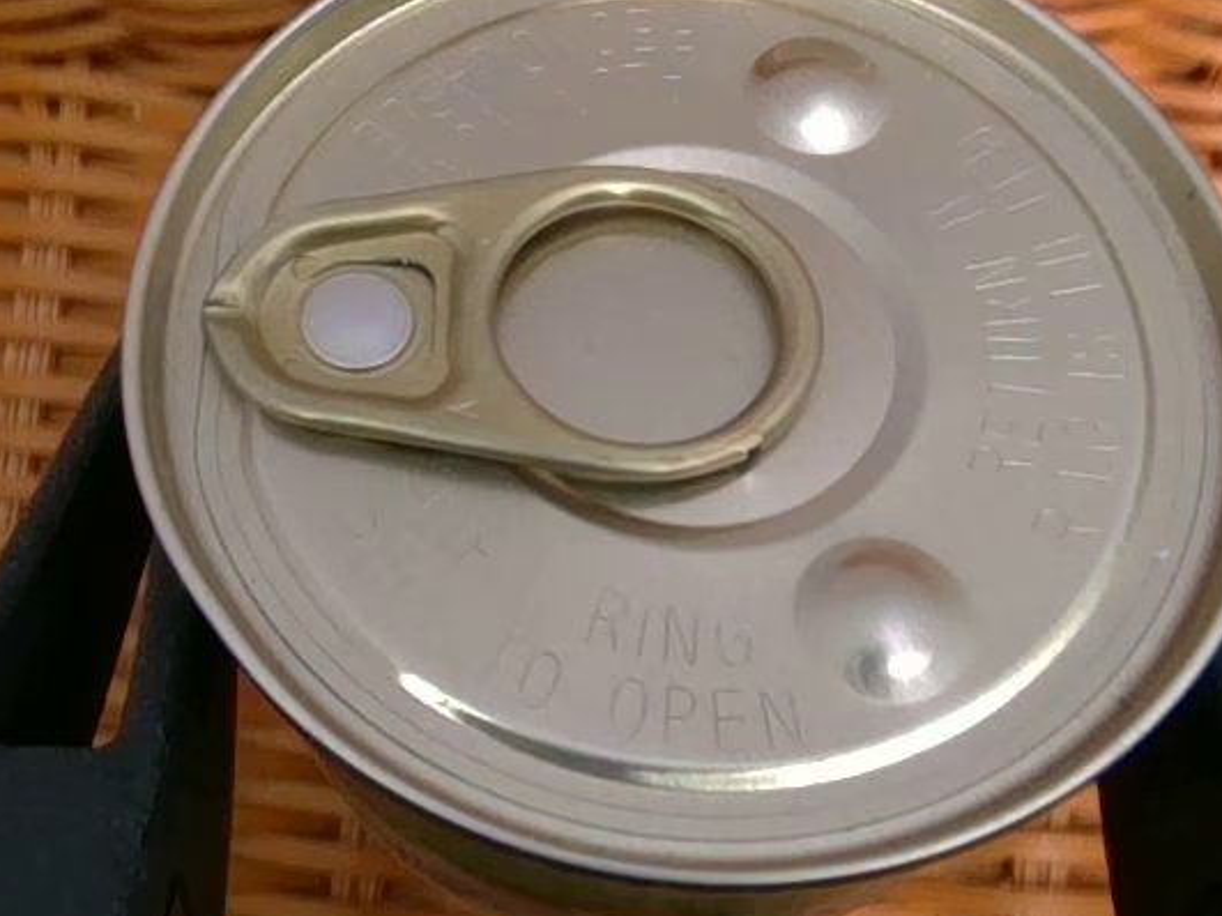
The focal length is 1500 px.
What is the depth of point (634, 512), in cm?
8.5
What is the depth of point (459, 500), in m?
0.086
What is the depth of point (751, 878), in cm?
7.7
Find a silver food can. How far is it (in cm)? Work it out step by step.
Position in the image: (707, 420)
Opposite edges: (260, 687), (1141, 100)
Size in pixels = sqrt((1141 - 260)^2 + (687 - 100)^2) = 1059 px
Real size ≈ 6.6 cm
Depth = focal length * real size / size in pixels = 1500 * 6.6 / 1059 = 9.3 cm
